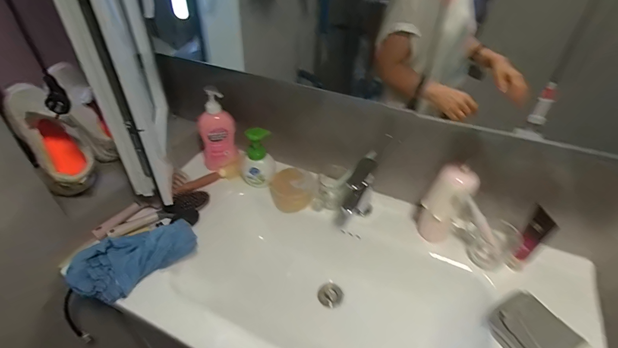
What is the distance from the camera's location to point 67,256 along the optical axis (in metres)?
0.697

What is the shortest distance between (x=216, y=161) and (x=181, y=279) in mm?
314

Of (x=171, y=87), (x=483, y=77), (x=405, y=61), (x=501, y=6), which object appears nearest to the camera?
(x=171, y=87)

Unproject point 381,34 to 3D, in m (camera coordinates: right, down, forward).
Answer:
(0.212, -0.407, 0.997)

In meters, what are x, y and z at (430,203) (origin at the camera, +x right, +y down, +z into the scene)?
(0.251, 0.060, 0.708)

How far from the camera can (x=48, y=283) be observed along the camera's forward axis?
2.253 feet

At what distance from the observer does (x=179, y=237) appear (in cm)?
70.1

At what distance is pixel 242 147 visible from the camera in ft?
3.030

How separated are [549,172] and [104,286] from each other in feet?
3.535

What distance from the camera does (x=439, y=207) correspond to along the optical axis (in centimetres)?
69.1

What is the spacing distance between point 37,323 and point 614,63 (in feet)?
7.906

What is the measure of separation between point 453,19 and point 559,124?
1.312 m

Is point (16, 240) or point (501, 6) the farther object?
point (501, 6)

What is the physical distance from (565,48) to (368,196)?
1.657m

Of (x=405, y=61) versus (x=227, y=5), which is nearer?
(x=227, y=5)

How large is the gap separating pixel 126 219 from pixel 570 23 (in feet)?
7.008

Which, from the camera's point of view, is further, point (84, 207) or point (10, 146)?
point (84, 207)

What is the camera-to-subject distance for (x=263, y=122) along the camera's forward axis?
86.4cm

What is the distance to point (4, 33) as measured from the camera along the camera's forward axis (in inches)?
24.94

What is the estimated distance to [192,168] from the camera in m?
0.928

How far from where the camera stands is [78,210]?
73.2 centimetres

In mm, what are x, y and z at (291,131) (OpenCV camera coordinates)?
(-47, -119, 946)

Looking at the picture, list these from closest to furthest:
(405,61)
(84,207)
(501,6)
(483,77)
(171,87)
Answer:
(84,207) < (171,87) < (405,61) < (483,77) < (501,6)
